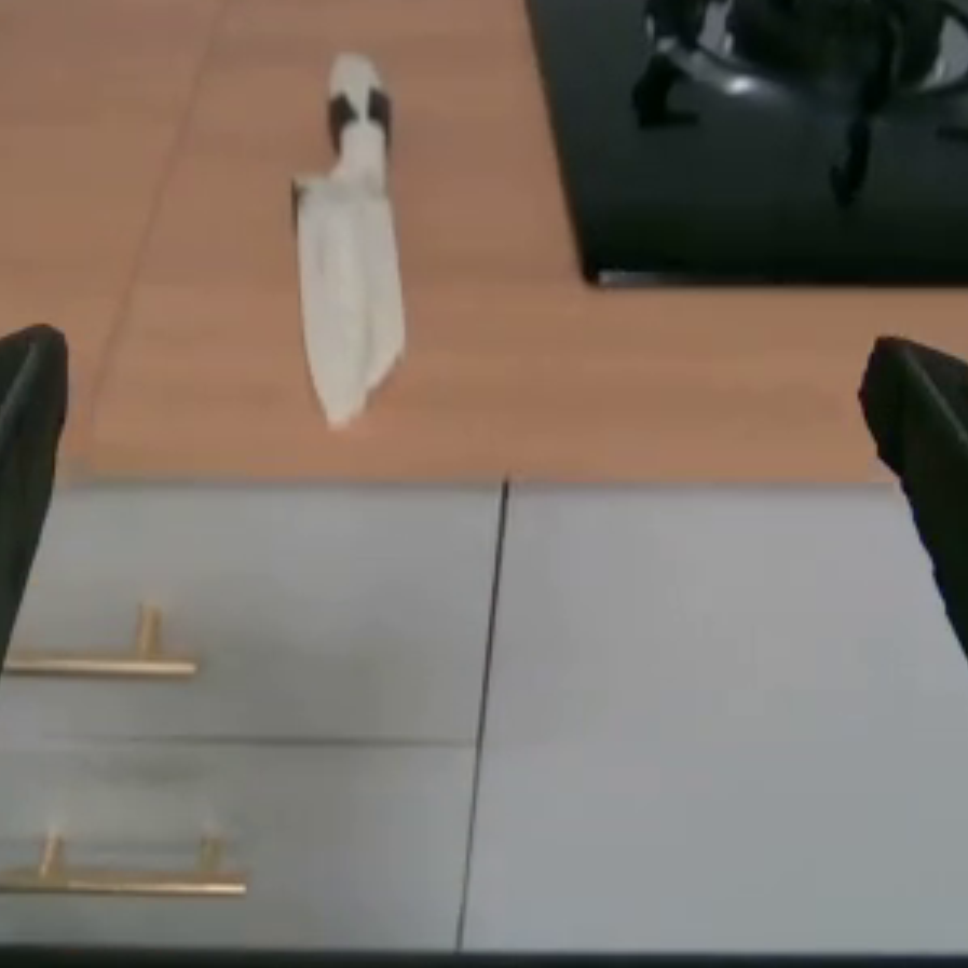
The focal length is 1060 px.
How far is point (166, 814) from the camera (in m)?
0.63
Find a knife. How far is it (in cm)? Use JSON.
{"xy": [348, 286], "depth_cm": 43.6}
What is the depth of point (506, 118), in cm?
54.9
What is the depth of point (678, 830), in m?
0.67
